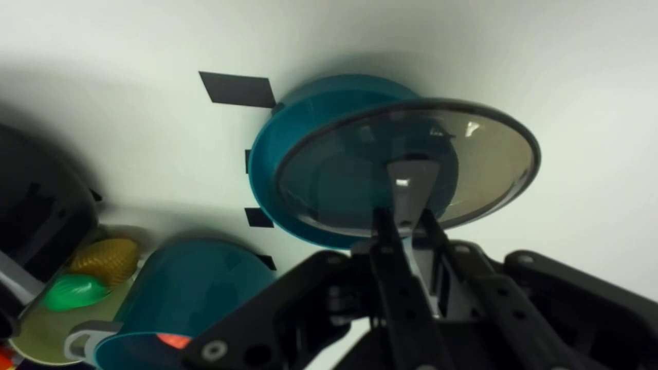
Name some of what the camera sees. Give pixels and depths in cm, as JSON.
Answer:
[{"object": "lid", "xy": [360, 160], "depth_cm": 15.5}]

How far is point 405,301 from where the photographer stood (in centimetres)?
9.4

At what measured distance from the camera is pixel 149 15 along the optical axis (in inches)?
7.13

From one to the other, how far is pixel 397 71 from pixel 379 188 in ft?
0.217

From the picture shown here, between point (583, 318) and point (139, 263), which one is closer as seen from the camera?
point (583, 318)

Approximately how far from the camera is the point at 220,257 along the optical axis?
26.9 centimetres

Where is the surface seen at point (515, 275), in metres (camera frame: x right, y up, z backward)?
(0.057, -0.027, -0.115)

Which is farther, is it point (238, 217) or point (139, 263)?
point (139, 263)

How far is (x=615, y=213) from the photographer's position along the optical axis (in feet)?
0.823

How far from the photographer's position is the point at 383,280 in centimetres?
10.3

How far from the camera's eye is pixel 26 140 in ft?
0.708

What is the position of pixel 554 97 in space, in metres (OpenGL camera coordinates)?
(0.118, 0.046, -0.198)

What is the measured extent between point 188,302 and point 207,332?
159 mm

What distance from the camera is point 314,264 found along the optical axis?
11.8 centimetres

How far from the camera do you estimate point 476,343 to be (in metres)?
0.089

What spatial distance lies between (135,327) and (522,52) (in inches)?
10.14

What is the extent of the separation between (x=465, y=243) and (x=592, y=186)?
158 millimetres
